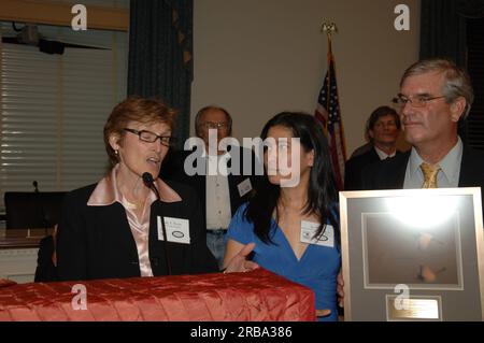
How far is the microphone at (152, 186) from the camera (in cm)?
200.0
